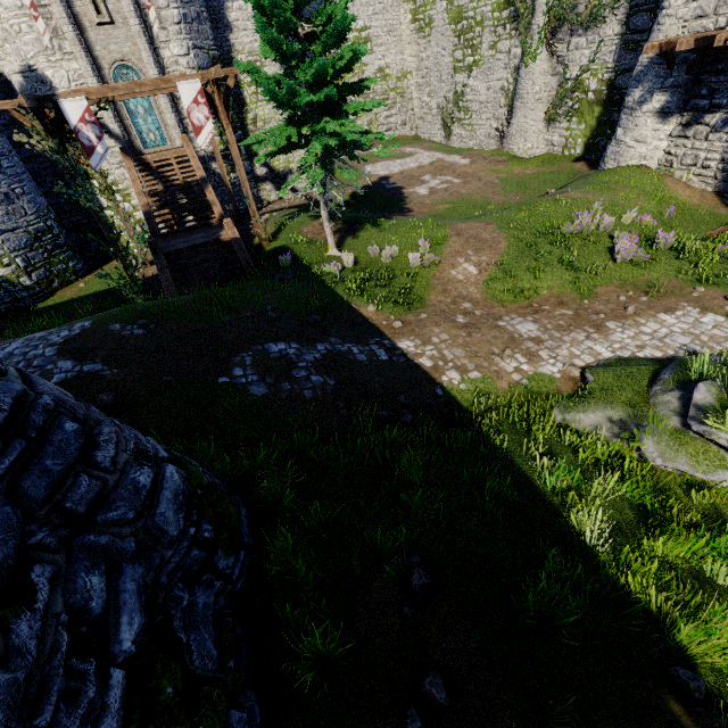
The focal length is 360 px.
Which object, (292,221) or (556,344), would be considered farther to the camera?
(292,221)

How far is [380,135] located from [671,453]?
14.3 meters

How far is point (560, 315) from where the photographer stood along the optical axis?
11883mm

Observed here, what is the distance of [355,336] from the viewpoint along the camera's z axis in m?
11.0

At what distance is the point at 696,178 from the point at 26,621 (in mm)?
25261

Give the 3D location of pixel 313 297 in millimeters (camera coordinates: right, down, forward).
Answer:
(-1695, -2228, 12188)

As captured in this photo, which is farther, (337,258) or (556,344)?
(337,258)

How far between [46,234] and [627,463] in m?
26.5

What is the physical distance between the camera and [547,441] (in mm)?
7824

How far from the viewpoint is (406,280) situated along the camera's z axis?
1429 centimetres

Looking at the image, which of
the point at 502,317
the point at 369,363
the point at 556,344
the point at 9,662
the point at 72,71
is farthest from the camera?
the point at 72,71

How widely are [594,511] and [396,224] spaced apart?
1560 cm

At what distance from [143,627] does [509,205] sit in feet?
75.4

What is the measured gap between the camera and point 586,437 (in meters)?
7.76

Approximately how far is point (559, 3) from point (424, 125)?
16.5m

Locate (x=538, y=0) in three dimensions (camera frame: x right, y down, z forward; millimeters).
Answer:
(10890, -22668, 22703)

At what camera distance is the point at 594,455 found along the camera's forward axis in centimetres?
718

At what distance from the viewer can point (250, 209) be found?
1639cm

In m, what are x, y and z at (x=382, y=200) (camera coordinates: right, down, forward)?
(1.24, -10.81, 24.11)

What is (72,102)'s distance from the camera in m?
11.9

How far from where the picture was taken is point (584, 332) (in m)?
11.0

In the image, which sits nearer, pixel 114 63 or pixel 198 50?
pixel 114 63

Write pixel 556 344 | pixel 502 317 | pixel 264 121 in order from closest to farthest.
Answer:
pixel 556 344 → pixel 502 317 → pixel 264 121
